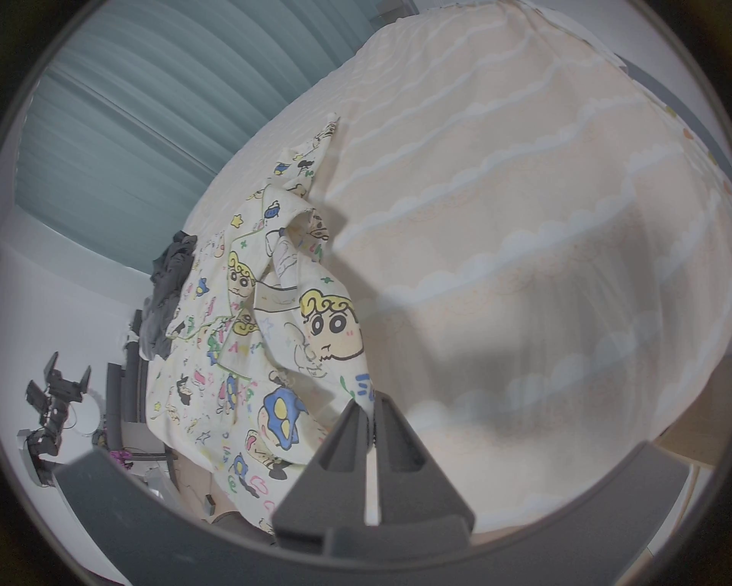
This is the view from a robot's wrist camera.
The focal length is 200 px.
Of pixel (262, 234) and pixel (312, 379), the camera is farther from pixel (262, 234).
When pixel (209, 422) and pixel (214, 215) are compared by camera distance, the farther is pixel (214, 215).
Checking pixel (331, 400) against pixel (319, 160), the farther from the camera turns out to be pixel (319, 160).
